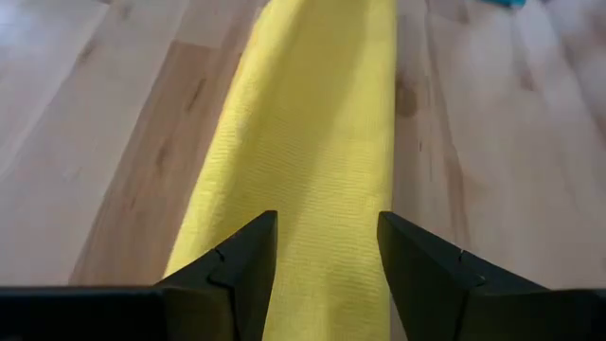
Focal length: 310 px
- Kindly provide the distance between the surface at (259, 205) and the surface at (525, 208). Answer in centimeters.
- Approx. 16.5 centimeters
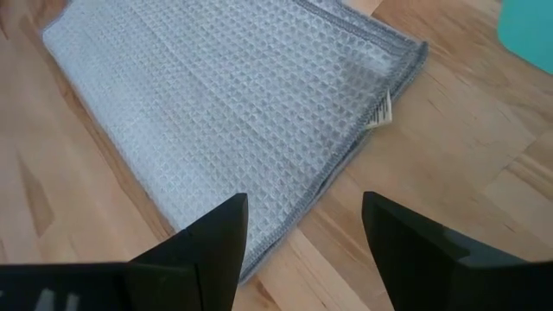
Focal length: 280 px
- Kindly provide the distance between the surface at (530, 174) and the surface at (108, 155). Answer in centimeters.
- Approx. 31.0 centimeters
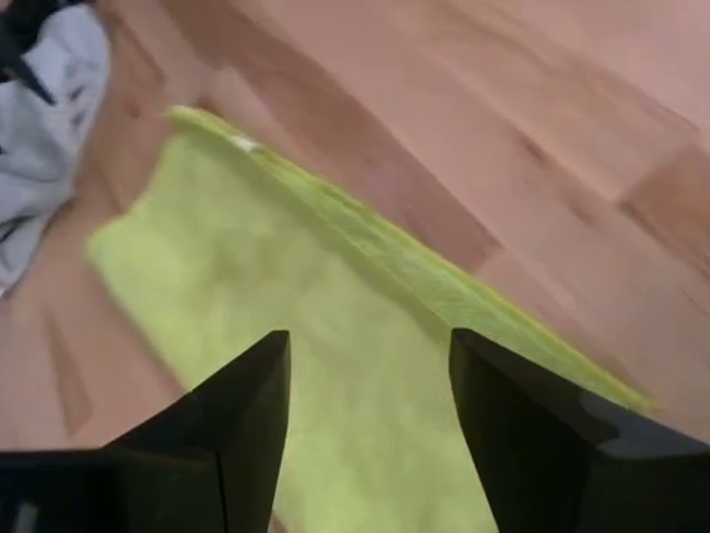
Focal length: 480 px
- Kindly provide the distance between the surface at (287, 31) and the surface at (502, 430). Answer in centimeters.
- Approx. 29.9 centimeters
